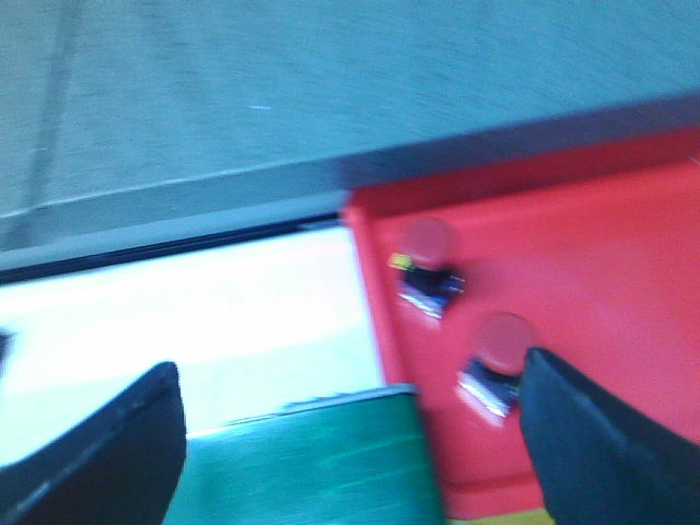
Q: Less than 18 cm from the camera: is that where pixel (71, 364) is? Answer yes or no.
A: No
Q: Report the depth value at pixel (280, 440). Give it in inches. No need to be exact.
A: 12 in
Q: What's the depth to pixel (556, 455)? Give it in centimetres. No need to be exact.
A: 10 cm
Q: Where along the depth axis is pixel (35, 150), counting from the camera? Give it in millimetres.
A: 412 mm
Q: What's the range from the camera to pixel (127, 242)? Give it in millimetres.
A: 455 mm
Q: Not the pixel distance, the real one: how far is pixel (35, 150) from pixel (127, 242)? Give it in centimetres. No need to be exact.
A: 10 cm
